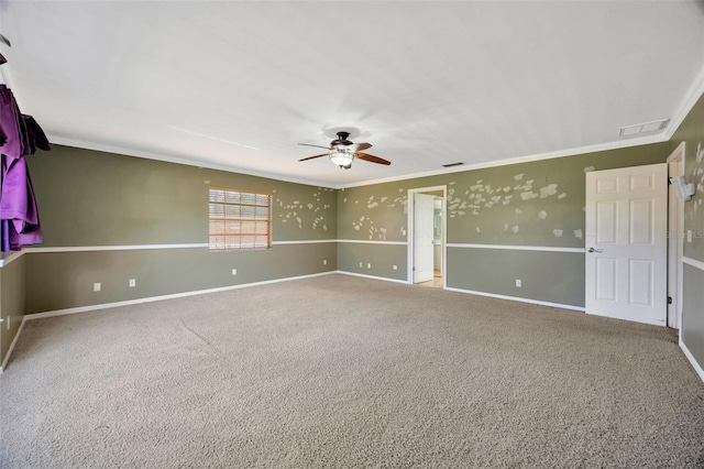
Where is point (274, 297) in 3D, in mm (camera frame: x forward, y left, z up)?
(5098, 1341, -1094)

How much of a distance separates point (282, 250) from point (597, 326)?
5.53 metres

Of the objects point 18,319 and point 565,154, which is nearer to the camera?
point 18,319

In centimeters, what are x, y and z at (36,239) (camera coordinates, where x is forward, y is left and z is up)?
(249, 266, -4)

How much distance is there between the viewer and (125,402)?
2.04 metres

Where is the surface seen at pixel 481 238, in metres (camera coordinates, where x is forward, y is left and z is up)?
(5.37, -2.35, -0.07)

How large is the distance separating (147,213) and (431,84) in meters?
4.69

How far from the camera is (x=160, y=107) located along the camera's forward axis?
288cm

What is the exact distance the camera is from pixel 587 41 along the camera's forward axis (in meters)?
1.86

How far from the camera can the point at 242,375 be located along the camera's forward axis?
2.41 m

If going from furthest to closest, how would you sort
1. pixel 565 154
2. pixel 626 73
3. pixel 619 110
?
pixel 565 154 > pixel 619 110 > pixel 626 73

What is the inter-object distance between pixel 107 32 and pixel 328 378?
9.13ft

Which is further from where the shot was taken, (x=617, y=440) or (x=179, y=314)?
(x=179, y=314)

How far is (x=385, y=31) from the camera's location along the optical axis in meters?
1.76

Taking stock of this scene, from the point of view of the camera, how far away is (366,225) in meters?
7.26

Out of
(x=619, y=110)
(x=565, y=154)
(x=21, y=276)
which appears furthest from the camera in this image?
(x=565, y=154)

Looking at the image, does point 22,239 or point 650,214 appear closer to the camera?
point 22,239

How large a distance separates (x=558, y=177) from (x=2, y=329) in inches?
262

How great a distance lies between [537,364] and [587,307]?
7.58ft

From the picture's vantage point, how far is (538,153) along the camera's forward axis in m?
4.59

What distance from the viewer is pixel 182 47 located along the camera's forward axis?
1.93 metres

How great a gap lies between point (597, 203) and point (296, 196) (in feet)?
18.0

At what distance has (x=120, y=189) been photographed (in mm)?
4496
